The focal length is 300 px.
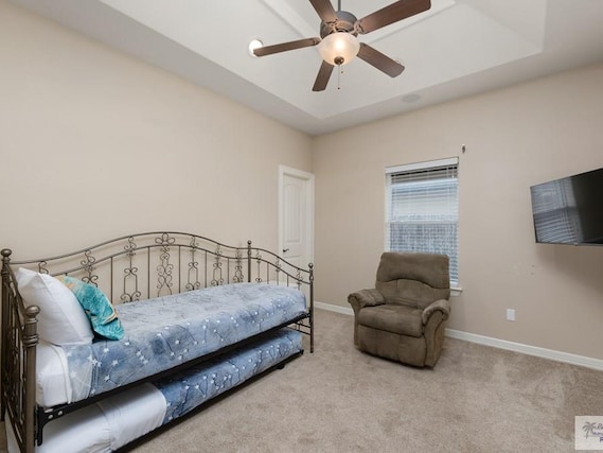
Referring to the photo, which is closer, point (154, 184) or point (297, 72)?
point (154, 184)

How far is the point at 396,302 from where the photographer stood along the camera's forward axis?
10.4 feet

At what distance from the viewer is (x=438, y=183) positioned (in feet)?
11.7

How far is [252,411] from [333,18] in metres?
2.59

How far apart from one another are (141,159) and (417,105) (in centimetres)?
310

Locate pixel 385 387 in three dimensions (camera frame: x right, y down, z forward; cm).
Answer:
(68, 129, 233)

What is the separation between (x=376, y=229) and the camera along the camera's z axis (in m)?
4.05

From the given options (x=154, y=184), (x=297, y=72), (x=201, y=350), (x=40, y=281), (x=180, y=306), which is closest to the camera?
(x=40, y=281)

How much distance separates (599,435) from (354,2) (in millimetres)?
3843

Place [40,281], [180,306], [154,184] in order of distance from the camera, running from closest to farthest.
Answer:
[40,281] → [180,306] → [154,184]

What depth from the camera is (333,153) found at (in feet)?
14.9

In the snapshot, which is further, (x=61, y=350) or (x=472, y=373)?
(x=472, y=373)

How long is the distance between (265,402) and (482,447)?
4.62 feet

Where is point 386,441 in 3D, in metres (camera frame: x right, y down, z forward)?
(0.51, 1.28, 1.74)

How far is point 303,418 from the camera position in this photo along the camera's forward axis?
6.48 ft

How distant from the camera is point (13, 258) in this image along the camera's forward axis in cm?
210

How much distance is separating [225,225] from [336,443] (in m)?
2.42

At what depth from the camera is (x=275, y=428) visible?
1.89m

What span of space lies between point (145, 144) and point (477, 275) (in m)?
3.65

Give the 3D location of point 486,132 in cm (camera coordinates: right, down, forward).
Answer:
(204, -104, 315)

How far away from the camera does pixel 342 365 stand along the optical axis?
272 centimetres

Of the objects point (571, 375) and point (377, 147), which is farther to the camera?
point (377, 147)

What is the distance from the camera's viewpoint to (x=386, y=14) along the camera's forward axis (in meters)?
1.69
